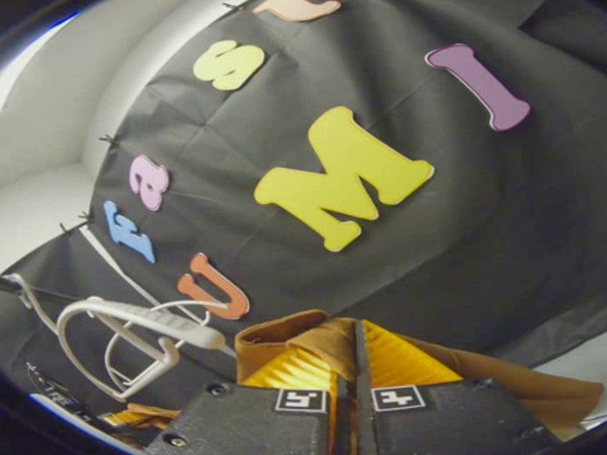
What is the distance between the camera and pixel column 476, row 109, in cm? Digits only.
52.5
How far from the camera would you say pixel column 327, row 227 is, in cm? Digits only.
80.1
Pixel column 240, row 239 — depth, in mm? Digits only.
966
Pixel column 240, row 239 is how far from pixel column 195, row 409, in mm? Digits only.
920
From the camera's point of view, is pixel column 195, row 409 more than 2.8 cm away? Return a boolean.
True
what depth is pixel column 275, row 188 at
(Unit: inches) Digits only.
31.9
